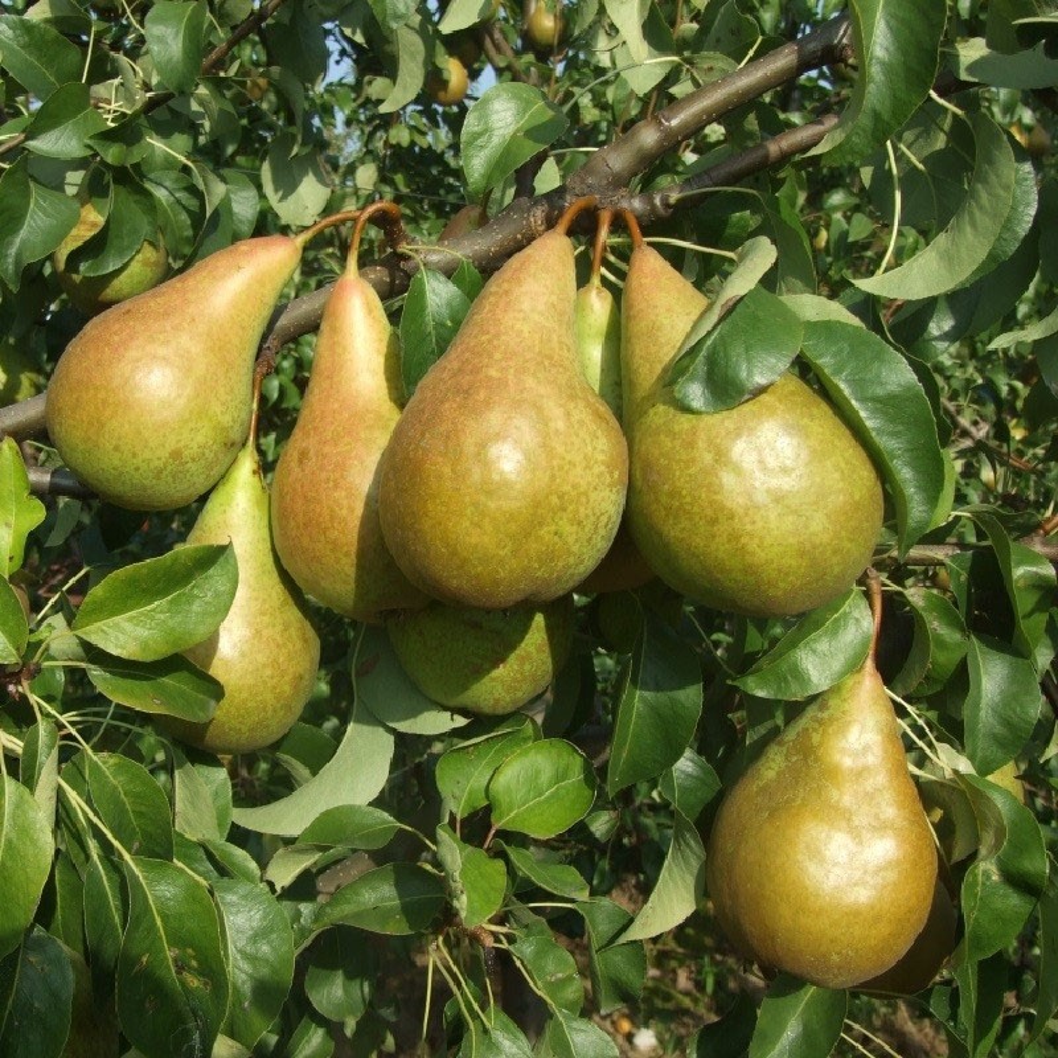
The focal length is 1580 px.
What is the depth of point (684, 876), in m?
0.570
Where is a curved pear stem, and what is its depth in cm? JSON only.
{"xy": [874, 611], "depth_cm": 53.8}
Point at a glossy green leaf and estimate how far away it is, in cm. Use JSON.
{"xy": [882, 415], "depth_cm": 46.9}
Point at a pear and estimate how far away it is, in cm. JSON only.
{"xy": [343, 458], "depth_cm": 50.8}
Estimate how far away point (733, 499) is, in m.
0.457
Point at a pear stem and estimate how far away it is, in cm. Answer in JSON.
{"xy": [601, 244], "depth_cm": 51.9}
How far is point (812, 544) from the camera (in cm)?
46.2
